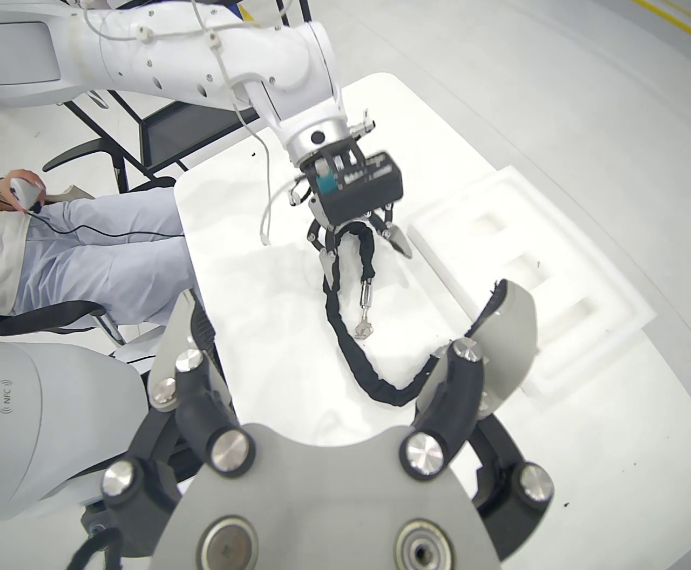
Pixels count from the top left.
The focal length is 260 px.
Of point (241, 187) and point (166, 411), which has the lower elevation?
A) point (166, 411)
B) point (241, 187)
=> B) point (241, 187)
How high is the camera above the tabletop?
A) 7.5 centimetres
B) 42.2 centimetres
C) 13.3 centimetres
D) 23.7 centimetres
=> B) 42.2 centimetres
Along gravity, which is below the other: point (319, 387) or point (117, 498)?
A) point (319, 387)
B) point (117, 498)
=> A) point (319, 387)
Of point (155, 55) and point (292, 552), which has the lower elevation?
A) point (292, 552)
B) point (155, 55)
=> B) point (155, 55)
